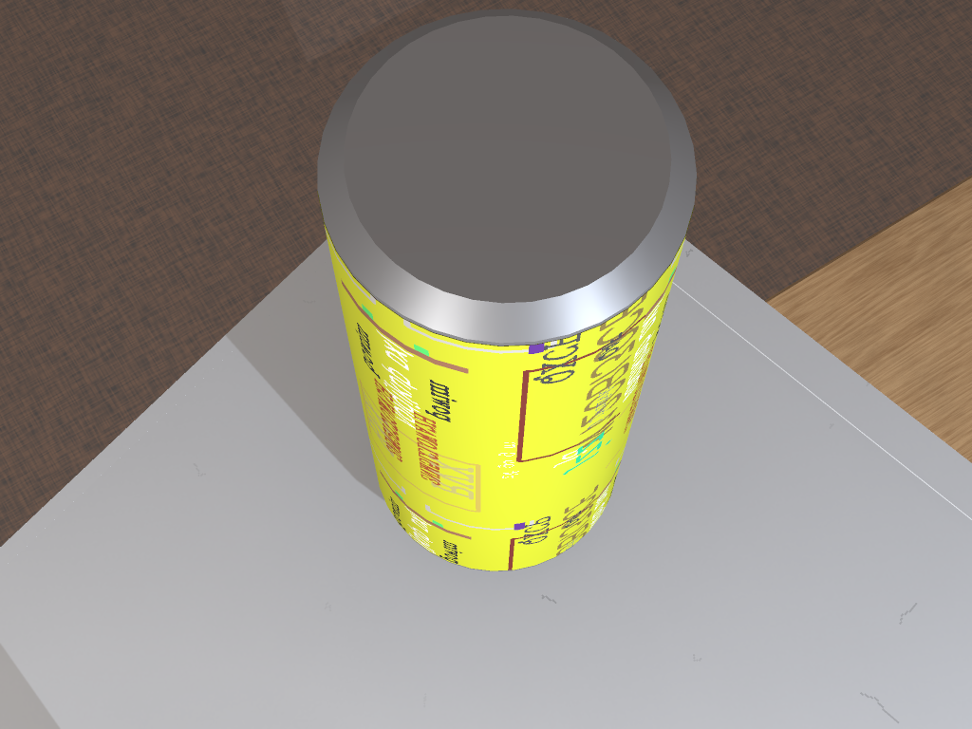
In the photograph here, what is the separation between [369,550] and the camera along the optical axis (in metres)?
0.319

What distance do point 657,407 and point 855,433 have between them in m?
0.044

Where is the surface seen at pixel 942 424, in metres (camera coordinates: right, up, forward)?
(0.256, -0.034, 0.830)

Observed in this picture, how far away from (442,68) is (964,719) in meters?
0.185

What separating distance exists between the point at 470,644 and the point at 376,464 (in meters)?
0.045

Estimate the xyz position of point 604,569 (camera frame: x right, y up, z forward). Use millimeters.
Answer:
(25, -44, 318)

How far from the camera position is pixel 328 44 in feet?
5.585

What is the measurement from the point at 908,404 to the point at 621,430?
611mm

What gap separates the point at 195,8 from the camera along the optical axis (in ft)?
5.643

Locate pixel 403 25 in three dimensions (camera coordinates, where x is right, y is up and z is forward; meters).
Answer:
(-0.095, 0.393, 1.713)

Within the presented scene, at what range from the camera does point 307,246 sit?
1606 mm

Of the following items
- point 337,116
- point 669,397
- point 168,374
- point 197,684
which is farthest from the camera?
point 168,374

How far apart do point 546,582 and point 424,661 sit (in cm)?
3.1

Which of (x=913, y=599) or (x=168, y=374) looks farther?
(x=168, y=374)

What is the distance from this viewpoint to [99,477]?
32.5 cm

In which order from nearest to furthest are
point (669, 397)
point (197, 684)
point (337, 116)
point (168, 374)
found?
point (337, 116), point (197, 684), point (669, 397), point (168, 374)

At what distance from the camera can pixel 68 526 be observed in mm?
321

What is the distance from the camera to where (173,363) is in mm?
1555

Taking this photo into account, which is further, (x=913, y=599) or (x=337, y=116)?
(x=913, y=599)

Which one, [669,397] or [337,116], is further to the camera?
[669,397]

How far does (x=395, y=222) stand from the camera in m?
0.199

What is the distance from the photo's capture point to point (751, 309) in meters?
0.340

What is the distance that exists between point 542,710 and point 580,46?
15.2cm
